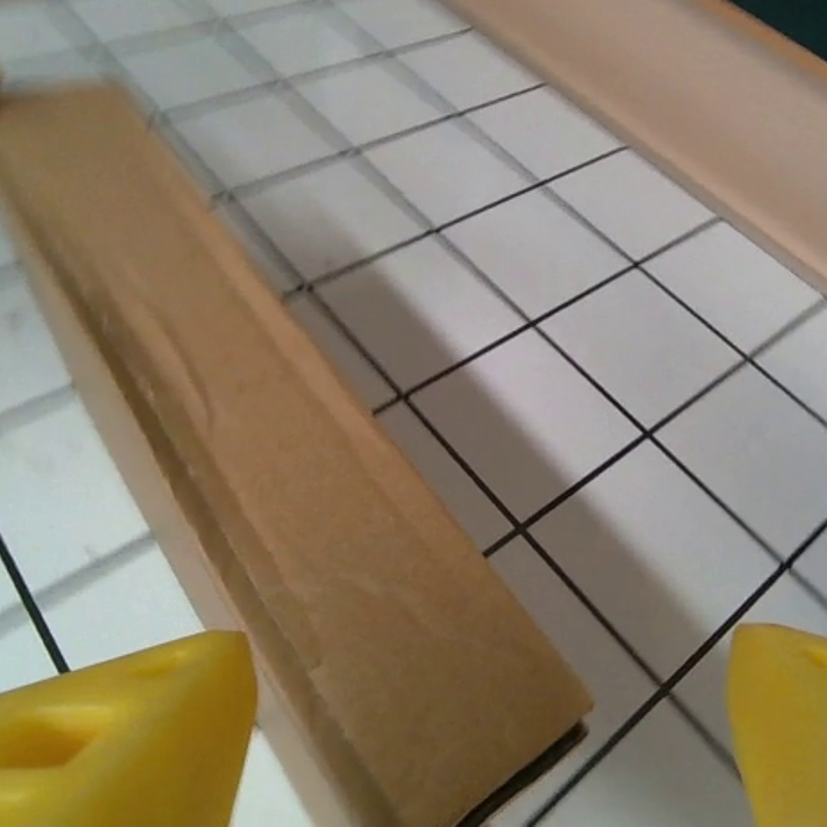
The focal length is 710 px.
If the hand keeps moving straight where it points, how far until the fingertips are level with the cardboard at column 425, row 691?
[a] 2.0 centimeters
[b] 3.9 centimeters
b
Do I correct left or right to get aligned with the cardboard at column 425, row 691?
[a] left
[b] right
a
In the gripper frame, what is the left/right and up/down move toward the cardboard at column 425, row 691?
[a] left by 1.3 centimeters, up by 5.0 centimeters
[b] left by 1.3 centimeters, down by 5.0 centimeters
b
